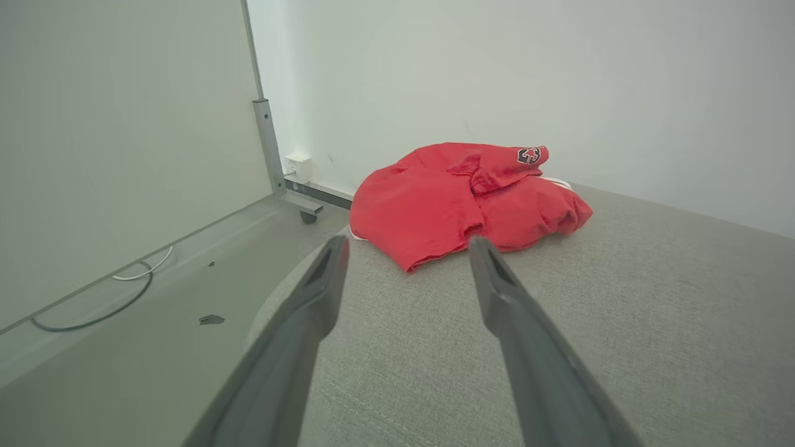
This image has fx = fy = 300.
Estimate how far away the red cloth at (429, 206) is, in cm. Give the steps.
Real span ~ 24.0 cm
Edge pixels: (350, 222), (552, 182)
Span in the image = sqrt((552 - 350)**2 + (222 - 182)**2) = 206 px
Distance from the camera = focal length * real span / span in the image = 300 * 24.0 / 206 = 35.0 cm
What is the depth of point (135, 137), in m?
0.64
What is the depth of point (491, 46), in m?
0.64
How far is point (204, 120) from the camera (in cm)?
74.9
